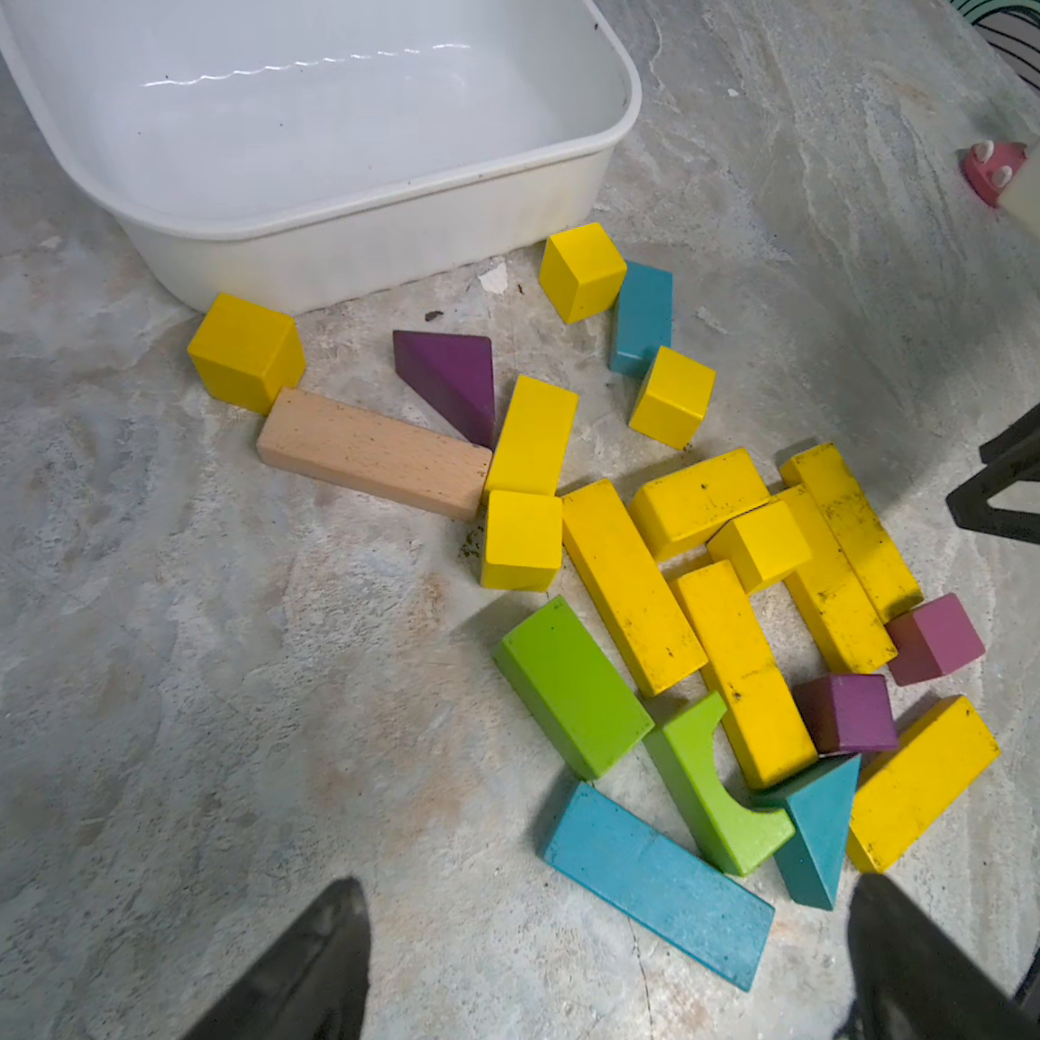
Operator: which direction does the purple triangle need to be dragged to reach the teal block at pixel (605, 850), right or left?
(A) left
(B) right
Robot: B
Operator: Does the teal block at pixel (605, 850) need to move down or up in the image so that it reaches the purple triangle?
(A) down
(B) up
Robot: B
